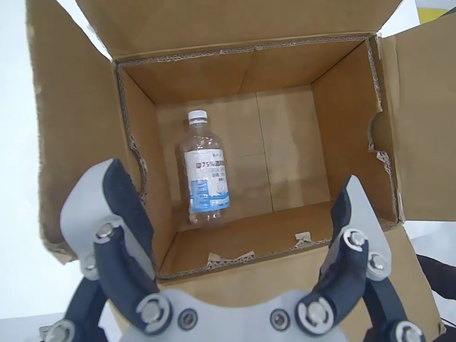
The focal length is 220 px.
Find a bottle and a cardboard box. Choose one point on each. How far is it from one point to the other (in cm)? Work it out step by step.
Bottle: pixel (200, 147), depth ≈ 33.2 cm
Cardboard box: pixel (255, 25), depth ≈ 21.2 cm
Offset in the image plane ≈ 13.2 cm
Depth offset = 33.2 - 21.2 = 12.0 cm
Distance = sqrt(offset in the image plane^2 + depth offset^2) = sqrt(13.2^2 + 12.0^2) = 17.8 cm
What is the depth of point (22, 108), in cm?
34.5
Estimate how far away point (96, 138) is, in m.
0.16
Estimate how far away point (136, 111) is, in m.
0.26
